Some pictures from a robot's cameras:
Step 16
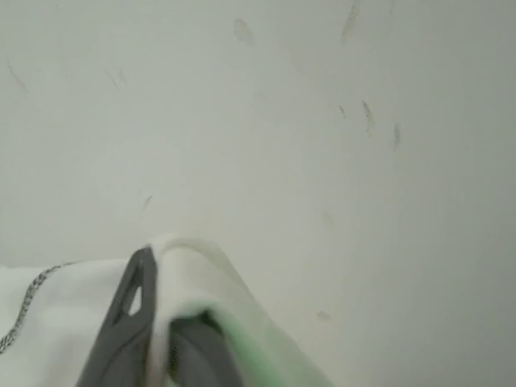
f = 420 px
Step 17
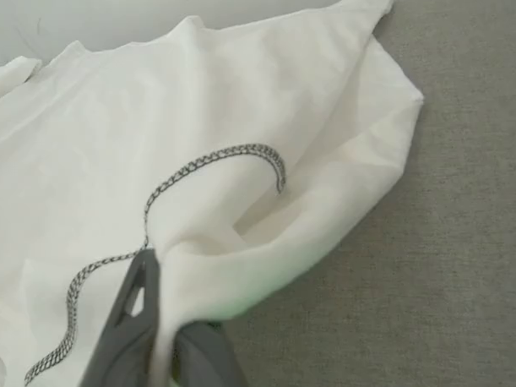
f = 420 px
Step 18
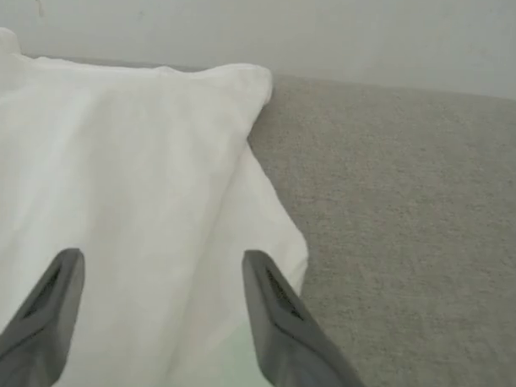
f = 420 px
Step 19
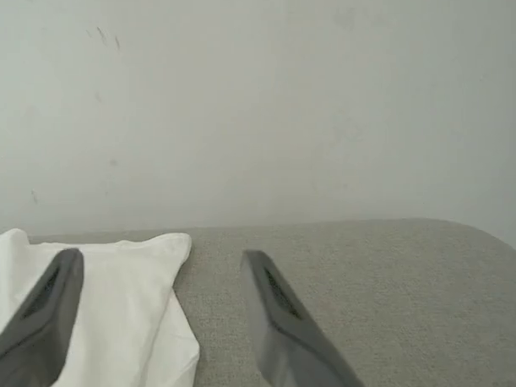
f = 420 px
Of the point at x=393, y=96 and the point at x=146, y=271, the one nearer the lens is the point at x=146, y=271.
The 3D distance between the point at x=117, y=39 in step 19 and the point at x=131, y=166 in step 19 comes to 16 centimeters.
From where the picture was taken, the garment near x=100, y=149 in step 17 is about 28 centimeters away.
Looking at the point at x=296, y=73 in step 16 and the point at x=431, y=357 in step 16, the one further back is the point at x=431, y=357 in step 16.
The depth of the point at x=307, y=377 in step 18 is 8 centimeters.
